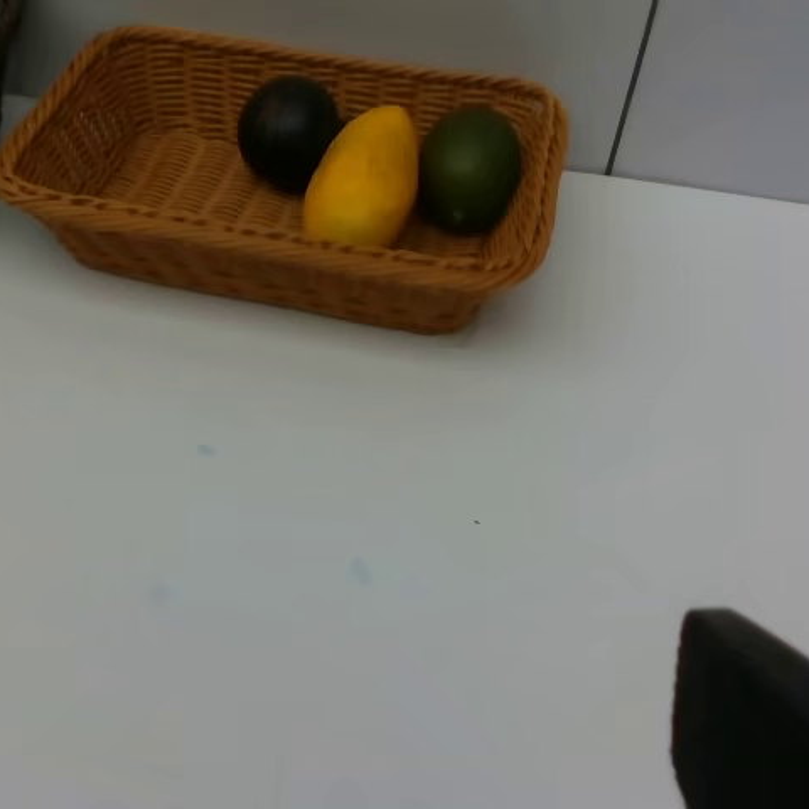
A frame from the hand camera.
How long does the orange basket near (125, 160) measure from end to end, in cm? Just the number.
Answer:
29.7
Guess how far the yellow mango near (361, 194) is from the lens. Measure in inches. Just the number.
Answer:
21.5
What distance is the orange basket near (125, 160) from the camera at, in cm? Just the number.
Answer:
65.0
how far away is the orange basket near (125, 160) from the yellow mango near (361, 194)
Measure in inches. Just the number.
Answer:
7.1
